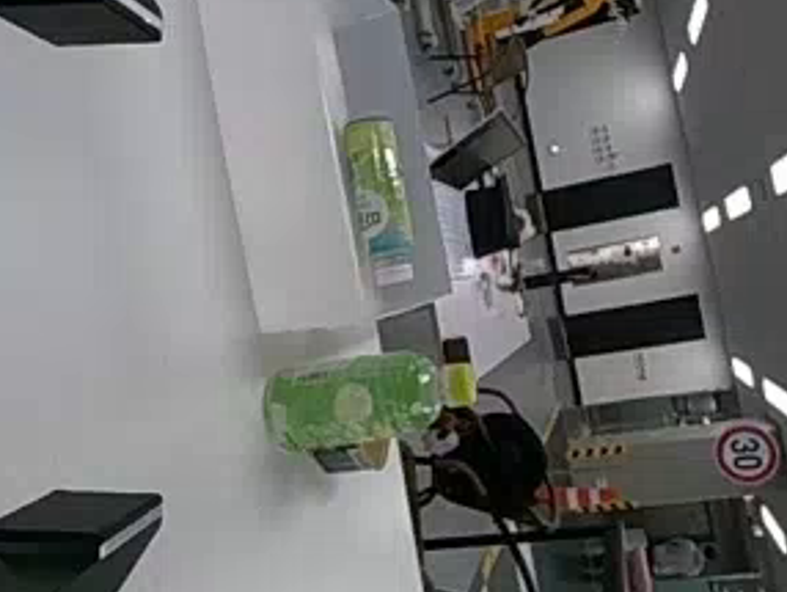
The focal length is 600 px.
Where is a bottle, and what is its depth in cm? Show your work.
Location: (342, 403)
Edges: (265, 417), (455, 383)
Apparent span = sqrt((455 - 265)^2 + (417 - 383)^2) = 193 px
Real span ≈ 14.3 cm
Depth = focal length * real span / apparent span = 600 * 14.3 / 193 = 44.5 cm
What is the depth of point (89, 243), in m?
0.318
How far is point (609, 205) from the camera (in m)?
8.013
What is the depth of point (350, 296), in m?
0.422
